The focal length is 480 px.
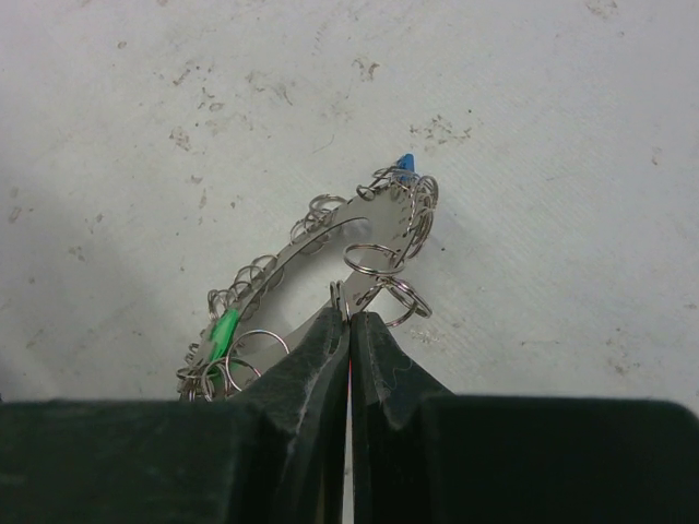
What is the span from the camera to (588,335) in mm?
251

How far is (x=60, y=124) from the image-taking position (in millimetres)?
339

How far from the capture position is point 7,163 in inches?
13.21

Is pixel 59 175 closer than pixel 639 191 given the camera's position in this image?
No

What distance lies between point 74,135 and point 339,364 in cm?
31.8

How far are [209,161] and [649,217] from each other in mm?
271

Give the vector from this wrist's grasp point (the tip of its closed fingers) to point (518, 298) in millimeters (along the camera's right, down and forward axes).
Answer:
(94, 2, 113)

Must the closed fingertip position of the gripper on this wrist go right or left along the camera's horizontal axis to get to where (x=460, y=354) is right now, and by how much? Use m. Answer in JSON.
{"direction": "right", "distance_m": 0.060}

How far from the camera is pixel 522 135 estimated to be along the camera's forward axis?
290mm

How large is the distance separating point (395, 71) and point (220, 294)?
0.185 metres

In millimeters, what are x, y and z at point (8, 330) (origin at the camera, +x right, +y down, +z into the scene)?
(-213, 43, 298)

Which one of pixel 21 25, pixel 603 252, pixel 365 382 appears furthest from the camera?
pixel 21 25

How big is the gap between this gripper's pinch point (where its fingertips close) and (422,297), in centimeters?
12.6

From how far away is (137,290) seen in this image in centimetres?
29.4

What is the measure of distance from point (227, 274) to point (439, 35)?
8.39 inches

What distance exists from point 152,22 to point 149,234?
0.172 metres

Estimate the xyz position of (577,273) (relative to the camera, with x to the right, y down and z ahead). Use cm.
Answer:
(12.7, 0.6, 26.2)

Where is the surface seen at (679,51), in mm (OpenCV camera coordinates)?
(210, -134, 293)

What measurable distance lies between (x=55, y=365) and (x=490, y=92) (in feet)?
1.045

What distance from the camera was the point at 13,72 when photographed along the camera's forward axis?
1.181 ft

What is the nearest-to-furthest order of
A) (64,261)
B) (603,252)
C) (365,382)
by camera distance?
(365,382) → (603,252) → (64,261)

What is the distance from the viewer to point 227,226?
0.298 meters

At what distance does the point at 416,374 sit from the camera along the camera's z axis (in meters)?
0.091

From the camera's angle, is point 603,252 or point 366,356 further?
point 603,252

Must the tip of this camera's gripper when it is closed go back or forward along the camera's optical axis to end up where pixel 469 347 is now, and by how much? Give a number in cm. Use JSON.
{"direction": "forward", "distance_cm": 10.8}

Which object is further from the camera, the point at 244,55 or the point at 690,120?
the point at 244,55

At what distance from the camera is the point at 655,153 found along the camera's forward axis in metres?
0.276
